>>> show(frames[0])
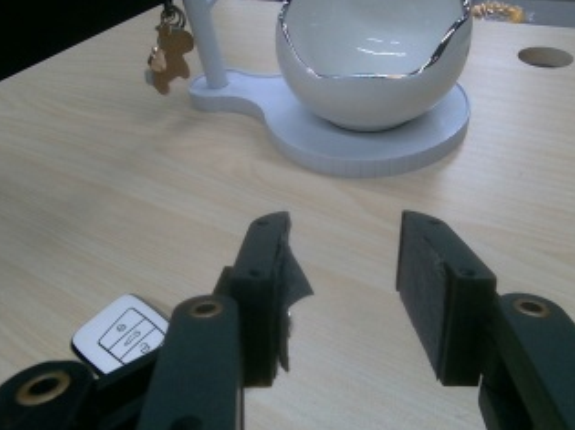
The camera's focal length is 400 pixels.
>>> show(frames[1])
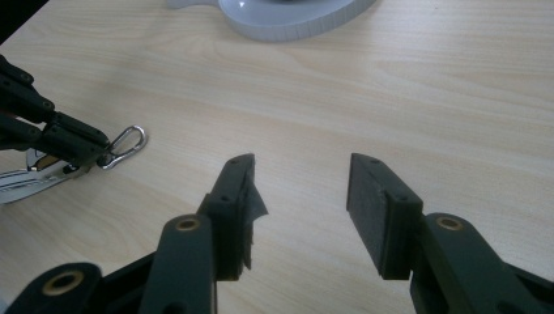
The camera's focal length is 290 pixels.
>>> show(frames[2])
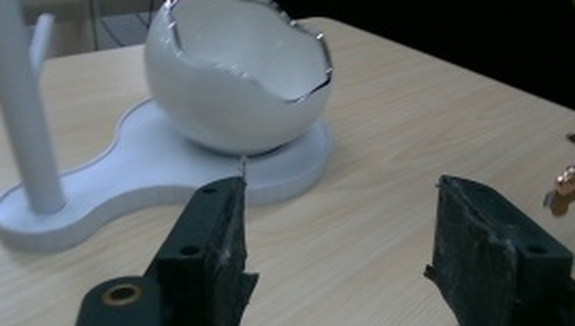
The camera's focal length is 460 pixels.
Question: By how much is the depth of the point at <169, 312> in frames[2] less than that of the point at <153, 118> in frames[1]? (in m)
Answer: 0.176 m

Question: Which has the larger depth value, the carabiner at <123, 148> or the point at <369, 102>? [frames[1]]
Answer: The carabiner at <123, 148>

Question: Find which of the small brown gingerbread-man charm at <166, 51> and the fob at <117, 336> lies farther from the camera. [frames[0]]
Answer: The small brown gingerbread-man charm

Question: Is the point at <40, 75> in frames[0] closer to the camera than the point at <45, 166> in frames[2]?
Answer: No

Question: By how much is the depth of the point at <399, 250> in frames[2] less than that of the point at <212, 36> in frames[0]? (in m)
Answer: 0.055 m

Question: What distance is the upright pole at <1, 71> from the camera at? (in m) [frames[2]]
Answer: 0.226 m

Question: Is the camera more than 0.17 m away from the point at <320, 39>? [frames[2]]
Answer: Yes

